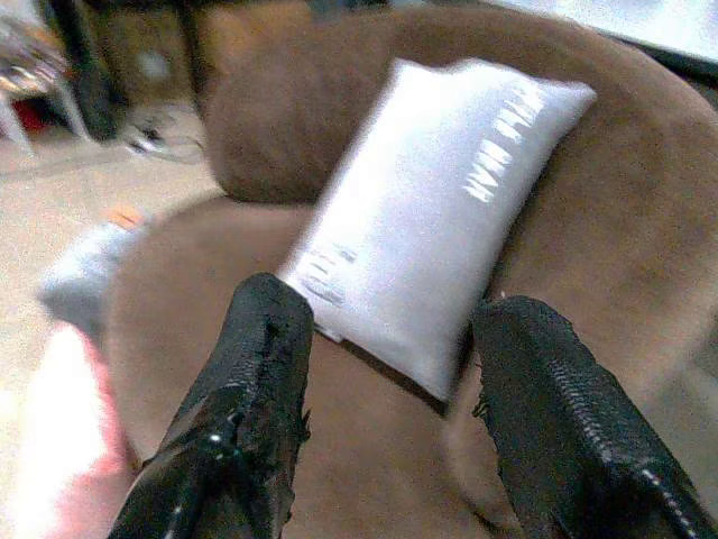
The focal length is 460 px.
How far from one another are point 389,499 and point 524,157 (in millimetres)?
414

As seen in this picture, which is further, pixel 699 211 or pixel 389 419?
pixel 389 419

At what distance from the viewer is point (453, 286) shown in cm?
53.5

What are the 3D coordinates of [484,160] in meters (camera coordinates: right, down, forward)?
(0.142, -0.125, 0.534)

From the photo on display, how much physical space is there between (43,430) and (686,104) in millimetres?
914

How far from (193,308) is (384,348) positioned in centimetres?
30.3

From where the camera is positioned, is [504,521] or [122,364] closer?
[504,521]

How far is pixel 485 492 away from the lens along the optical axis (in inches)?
17.83

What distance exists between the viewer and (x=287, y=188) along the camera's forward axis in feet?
3.027

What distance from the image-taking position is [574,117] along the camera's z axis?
1.879 ft

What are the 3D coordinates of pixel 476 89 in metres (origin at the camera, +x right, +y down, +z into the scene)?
(0.142, -0.222, 0.570)

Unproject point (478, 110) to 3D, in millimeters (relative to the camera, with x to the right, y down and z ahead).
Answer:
(141, -189, 553)

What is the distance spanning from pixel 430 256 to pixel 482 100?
0.203 metres

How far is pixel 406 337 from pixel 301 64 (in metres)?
0.573

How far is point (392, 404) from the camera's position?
0.571 m

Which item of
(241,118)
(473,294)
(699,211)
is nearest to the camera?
(699,211)

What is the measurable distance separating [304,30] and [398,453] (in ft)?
2.464

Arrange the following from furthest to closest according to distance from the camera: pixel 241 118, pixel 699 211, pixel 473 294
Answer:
1. pixel 241 118
2. pixel 473 294
3. pixel 699 211

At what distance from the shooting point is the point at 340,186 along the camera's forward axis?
2.067 feet

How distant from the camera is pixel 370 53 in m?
0.830

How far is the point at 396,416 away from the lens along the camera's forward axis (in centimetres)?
56.0

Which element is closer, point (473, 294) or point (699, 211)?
point (699, 211)

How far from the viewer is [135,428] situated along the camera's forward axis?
55.9cm
